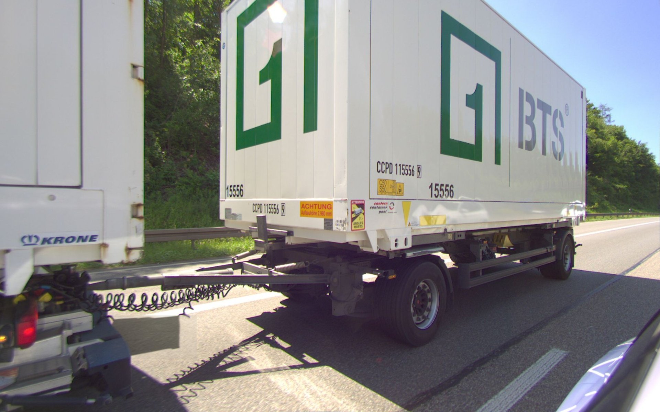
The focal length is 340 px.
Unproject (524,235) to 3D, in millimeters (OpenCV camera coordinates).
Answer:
(3986, 639, 6842)

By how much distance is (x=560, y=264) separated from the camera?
6.75m

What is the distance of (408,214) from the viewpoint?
3340mm

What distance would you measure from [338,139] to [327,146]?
17 centimetres

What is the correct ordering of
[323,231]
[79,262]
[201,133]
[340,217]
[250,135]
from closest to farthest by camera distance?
[201,133] < [340,217] < [323,231] < [250,135] < [79,262]

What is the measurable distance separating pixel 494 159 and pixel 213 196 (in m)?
3.87

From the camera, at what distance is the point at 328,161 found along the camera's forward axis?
3.43 meters

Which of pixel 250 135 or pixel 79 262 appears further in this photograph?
pixel 79 262

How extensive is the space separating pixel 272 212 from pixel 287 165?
0.62 metres

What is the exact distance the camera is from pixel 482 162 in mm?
4290

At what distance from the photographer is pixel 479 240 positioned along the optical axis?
4.72 meters

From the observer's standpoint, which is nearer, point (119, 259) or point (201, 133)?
point (201, 133)

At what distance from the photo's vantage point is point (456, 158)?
3.91 meters

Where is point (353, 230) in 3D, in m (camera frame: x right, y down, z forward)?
(0.26, 0.26, 3.19)

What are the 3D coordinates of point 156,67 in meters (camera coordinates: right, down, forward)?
(-0.91, -0.70, 1.84)

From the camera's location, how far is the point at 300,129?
3788mm

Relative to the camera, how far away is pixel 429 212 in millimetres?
3557

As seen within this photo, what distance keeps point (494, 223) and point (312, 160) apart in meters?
2.76

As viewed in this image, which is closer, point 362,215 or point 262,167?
point 362,215

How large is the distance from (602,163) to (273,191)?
10046 cm

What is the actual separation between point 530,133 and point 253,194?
172 inches

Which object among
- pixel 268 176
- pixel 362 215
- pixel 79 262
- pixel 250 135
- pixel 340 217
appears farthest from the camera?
pixel 79 262

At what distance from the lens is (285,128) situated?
4.04m
